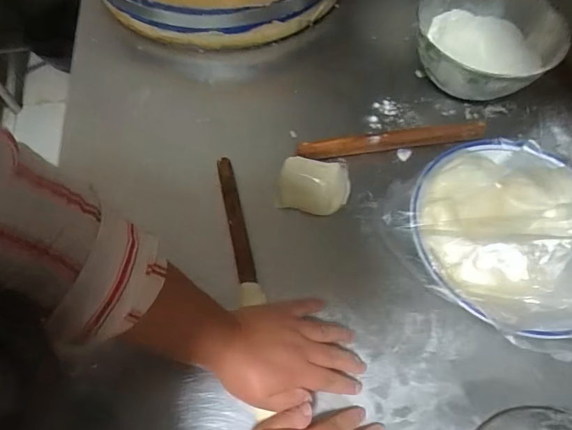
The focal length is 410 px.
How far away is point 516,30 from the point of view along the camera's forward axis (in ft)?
1.943

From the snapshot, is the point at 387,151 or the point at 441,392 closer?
the point at 441,392

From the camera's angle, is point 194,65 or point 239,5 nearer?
point 239,5

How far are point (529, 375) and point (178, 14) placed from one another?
2.169 ft

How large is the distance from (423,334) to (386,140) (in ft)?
0.845

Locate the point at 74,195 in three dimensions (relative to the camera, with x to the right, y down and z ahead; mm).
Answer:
(-153, -14, 295)

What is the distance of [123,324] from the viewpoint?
325mm

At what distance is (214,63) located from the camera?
26.82 inches

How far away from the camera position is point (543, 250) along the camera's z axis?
1.180 ft

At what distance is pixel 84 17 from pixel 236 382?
649 mm

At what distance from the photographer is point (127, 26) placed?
691 millimetres

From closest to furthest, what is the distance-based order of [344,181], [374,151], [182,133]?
1. [344,181]
2. [374,151]
3. [182,133]

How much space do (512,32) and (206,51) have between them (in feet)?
1.539

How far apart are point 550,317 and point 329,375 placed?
21.3 centimetres

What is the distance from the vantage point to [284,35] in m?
0.670

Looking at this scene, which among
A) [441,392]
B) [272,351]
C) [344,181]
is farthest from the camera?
[344,181]

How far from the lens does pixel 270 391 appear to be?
0.378m

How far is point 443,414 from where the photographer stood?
421 mm

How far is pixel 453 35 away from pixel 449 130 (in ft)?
0.584

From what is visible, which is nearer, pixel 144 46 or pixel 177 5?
pixel 177 5

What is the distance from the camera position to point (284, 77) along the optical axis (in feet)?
2.315

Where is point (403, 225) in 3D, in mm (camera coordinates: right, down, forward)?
(124, 11, 429)

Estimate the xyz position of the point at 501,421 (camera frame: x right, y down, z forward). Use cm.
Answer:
(21.6, 20.8, 40.8)
